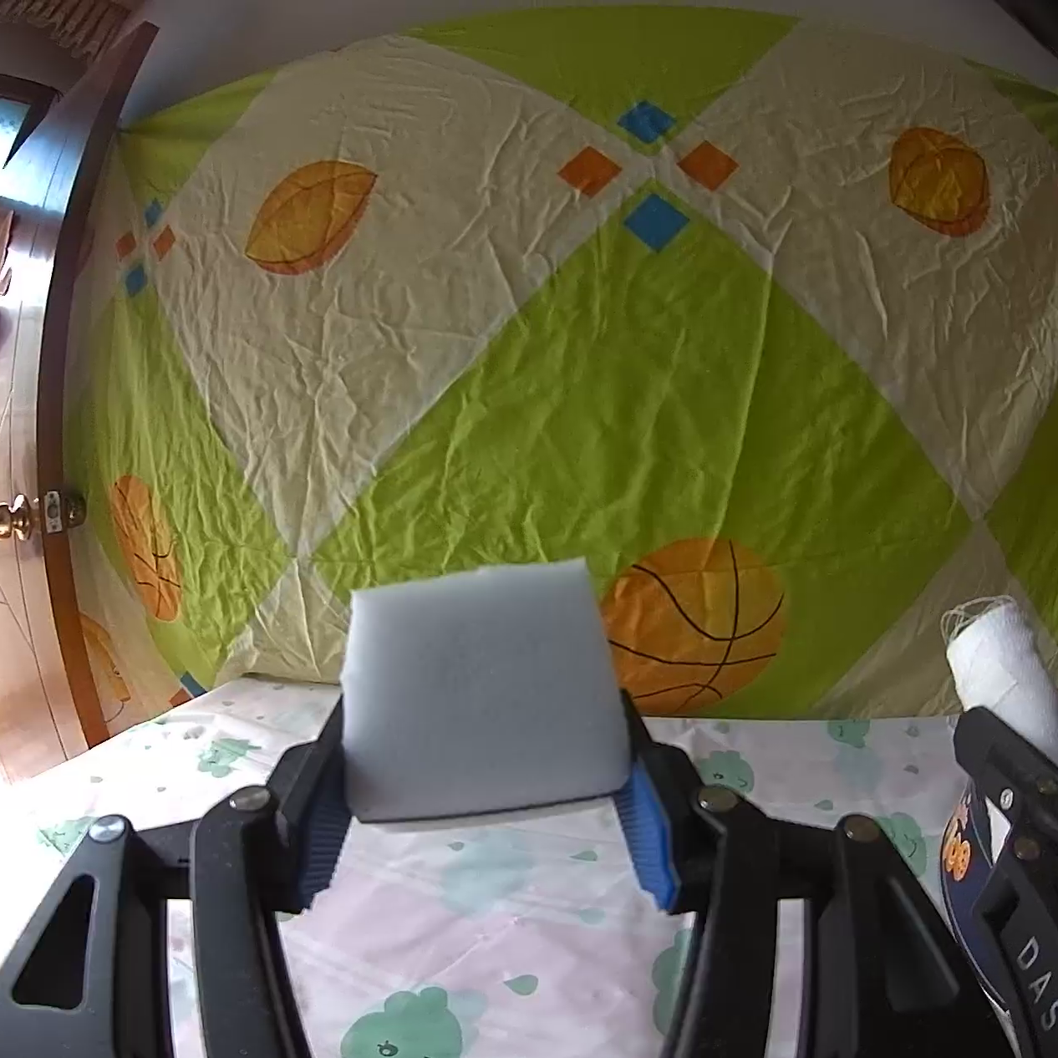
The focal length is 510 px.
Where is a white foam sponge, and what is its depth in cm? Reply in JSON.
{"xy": [478, 684], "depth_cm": 10.2}
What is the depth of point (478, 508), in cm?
36.5
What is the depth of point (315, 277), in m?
0.367
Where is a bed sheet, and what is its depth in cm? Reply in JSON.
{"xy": [515, 952], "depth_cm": 17.7}
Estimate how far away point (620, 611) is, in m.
0.351
